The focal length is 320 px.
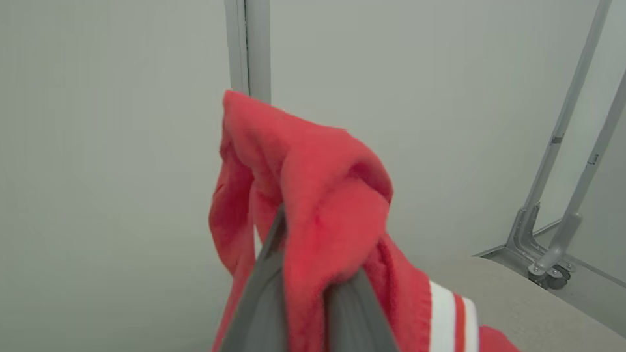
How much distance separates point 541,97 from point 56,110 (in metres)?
1.11

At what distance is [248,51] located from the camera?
51.9 centimetres

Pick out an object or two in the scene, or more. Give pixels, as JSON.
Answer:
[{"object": "red garment", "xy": [329, 178]}]

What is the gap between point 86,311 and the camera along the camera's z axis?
0.55m

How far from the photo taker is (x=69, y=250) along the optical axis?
502 millimetres

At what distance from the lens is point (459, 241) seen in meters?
1.01

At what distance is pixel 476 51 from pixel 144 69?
0.68 m

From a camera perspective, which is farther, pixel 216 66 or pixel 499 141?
pixel 499 141

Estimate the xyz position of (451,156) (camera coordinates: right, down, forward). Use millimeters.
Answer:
(357, -50, 826)

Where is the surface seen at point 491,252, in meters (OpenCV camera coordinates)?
(0.649, 0.281, 1.142)

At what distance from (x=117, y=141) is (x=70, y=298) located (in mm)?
297

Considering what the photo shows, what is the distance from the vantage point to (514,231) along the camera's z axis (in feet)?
3.74

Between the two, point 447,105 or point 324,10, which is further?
point 447,105

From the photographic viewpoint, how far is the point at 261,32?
1.696 feet

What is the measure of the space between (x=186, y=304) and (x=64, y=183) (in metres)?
0.33

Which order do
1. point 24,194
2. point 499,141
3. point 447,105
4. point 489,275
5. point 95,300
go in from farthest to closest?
point 499,141 > point 447,105 > point 489,275 > point 95,300 > point 24,194

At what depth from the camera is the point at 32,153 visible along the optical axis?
0.43m

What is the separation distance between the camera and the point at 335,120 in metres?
0.62
